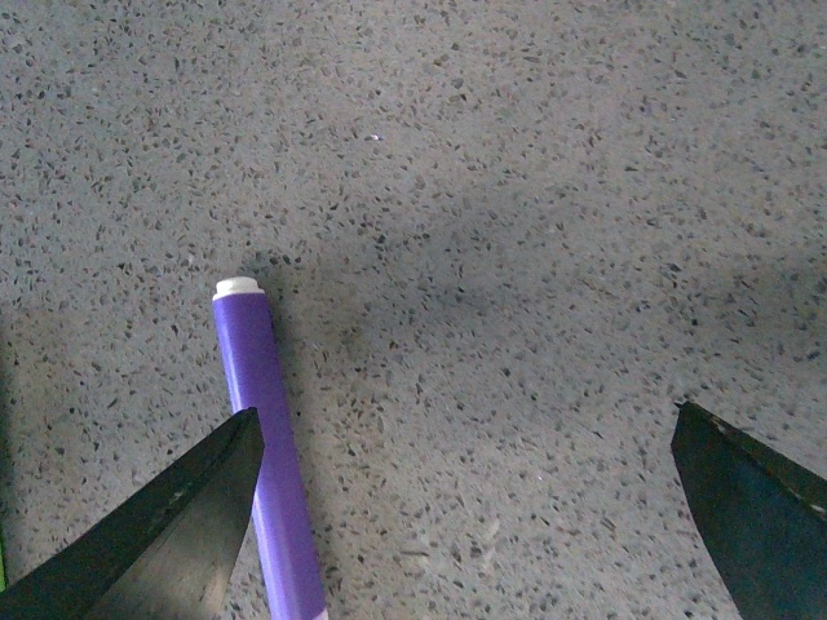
**What is the depth value of the purple marker at column 239, row 302, in inches?**
5.8 inches

**To grab the purple marker at column 239, row 302, do I steer left or right?**
left

